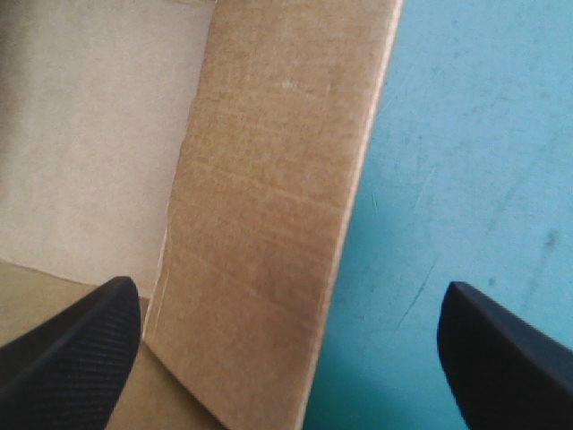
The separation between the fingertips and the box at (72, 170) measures 19 cm.
